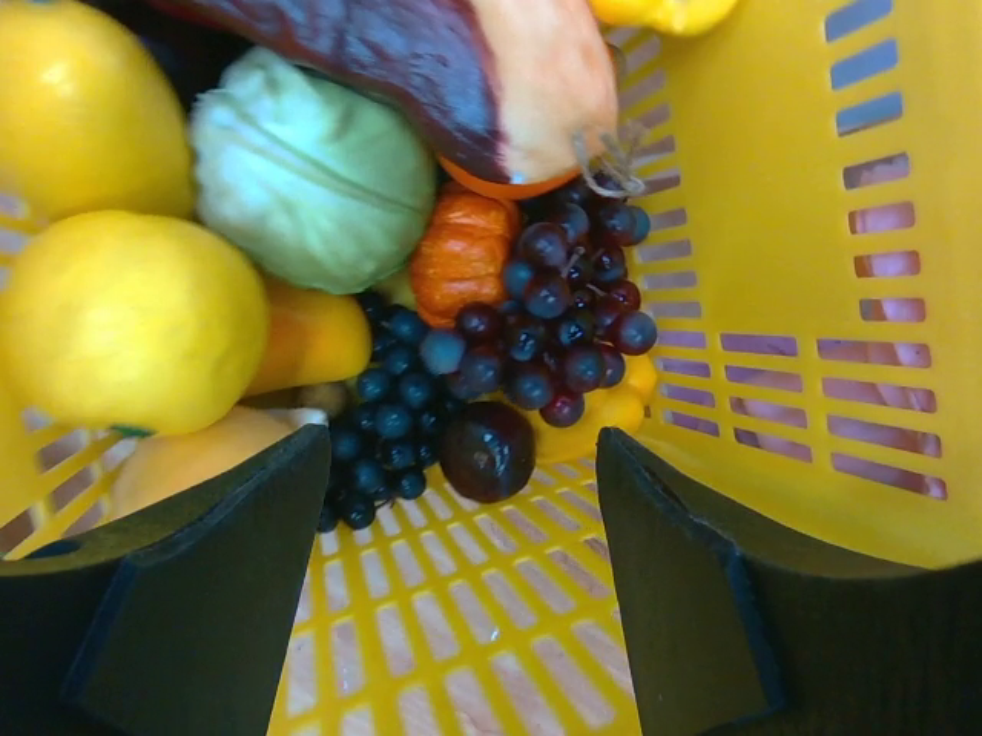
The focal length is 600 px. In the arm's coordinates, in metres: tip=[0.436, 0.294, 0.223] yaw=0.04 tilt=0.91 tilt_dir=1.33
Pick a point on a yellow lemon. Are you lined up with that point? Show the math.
Yellow lemon: pixel (134, 315)
Spot straight below the gripper: (366, 400)
Error right in the image ≈ -0.084 m
Error up in the image ≈ 0.034 m
Image right, in the arm's axes = (cos(yaw), sin(yaw)) = (cos(0.04), sin(0.04)) = (0.999, 0.040)
Image up, in the arm's axes = (-sin(yaw), cos(yaw)) = (-0.040, 0.999)
Move = error right × image right + error up × image up = -0.084 × (0.999, 0.040) + 0.034 × (-0.040, 0.999) = (-0.085, 0.031) m
Target = tip + move = (0.436, 0.294) + (-0.085, 0.031) = (0.351, 0.325) m
Distance to move = √((-0.085)² + 0.031²) = 0.090 m
Lined up (within 0.02 m)? 0.090 ≥ 0.02, so no
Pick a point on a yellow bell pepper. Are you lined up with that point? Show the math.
Yellow bell pepper: pixel (611, 407)
Spot straight below the gripper: (366, 400)
Error right in the image ≈ 0.111 m
Error up in the image ≈ -0.002 m
Image right, in the arm's axes = (cos(yaw), sin(yaw)) = (cos(0.04), sin(0.04)) = (0.999, 0.040)
Image up, in the arm's axes = (-sin(yaw), cos(yaw)) = (-0.040, 0.999)
Move = error right × image right + error up × image up = 0.111 × (0.999, 0.040) + (-0.002) × (-0.040, 0.999) = (0.111, 0.002) m
Target = tip + move = (0.436, 0.294) + (0.111, 0.002) = (0.547, 0.296) m
Distance to move = √(0.111² + 0.002²) = 0.111 m
Lined up (within 0.02 m)? 0.111 ≥ 0.02, so no
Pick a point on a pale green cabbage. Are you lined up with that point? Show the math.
Pale green cabbage: pixel (315, 175)
Spot straight below the gripper: (366, 400)
Error right in the image ≈ -0.031 m
Error up in the image ≈ 0.086 m
Image right, in the arm's axes = (cos(yaw), sin(yaw)) = (cos(0.04), sin(0.04)) = (0.999, 0.040)
Image up, in the arm's axes = (-sin(yaw), cos(yaw)) = (-0.040, 0.999)
Move = error right × image right + error up × image up = -0.031 × (0.999, 0.040) + 0.086 × (-0.040, 0.999) = (-0.034, 0.085) m
Target = tip + move = (0.436, 0.294) + (-0.034, 0.085) = (0.402, 0.379) m
Distance to move = √((-0.034)² + 0.085²) = 0.092 m
Lined up (within 0.02 m)? 0.092 ≥ 0.02, so no
